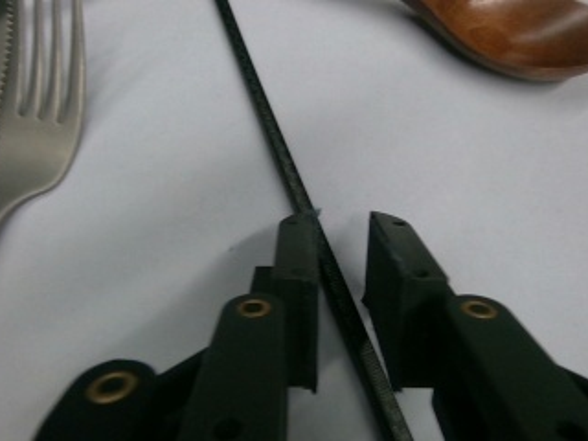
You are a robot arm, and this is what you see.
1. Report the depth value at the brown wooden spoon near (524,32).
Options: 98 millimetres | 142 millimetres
142 millimetres
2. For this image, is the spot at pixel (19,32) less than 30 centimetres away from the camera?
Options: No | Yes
Yes
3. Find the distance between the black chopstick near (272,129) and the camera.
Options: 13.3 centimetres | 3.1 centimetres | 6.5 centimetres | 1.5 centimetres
13.3 centimetres
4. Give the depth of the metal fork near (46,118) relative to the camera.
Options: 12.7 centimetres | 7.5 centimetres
12.7 centimetres
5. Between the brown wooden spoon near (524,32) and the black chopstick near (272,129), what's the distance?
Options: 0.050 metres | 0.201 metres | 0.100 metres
0.100 metres
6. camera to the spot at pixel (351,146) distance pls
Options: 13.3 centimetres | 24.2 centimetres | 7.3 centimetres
13.3 centimetres
